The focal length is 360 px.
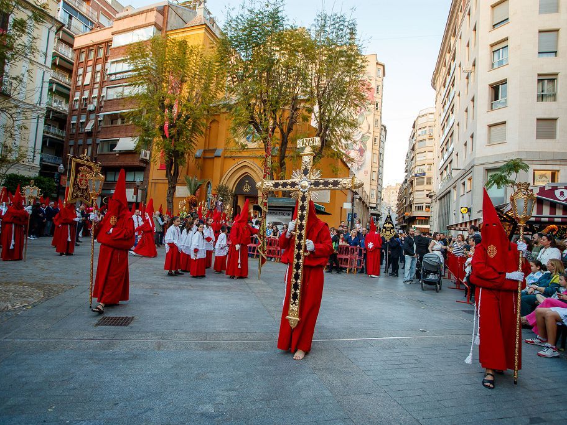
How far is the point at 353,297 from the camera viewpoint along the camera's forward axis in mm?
9807

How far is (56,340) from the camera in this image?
16.2 ft

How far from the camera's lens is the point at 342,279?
13.7 meters

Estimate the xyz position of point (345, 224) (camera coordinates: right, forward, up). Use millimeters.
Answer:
(3467, 20222, -698)

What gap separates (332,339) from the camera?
5.81 metres

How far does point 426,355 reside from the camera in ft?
17.5

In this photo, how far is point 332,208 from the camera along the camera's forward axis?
1177 inches

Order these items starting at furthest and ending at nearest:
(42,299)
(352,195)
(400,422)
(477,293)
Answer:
(352,195) → (42,299) → (477,293) → (400,422)

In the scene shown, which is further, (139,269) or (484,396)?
(139,269)

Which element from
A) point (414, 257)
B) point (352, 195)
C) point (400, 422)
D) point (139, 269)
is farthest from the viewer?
point (352, 195)

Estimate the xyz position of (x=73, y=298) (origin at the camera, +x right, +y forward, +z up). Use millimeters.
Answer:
(-4225, 7211, -1724)

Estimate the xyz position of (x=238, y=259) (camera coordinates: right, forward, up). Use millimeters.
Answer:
(-1506, 11905, -1546)

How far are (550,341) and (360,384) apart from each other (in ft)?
12.5

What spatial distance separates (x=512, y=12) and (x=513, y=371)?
28.0 meters

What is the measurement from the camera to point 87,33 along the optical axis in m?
39.6

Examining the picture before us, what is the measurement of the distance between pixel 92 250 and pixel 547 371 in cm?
786

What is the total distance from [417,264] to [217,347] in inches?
469

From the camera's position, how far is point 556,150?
22781mm

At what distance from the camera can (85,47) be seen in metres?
39.9

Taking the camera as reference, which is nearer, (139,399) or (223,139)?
(139,399)

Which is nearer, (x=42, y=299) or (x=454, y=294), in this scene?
(x=42, y=299)

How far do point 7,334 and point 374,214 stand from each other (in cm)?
6772

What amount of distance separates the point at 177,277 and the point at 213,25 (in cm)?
3190
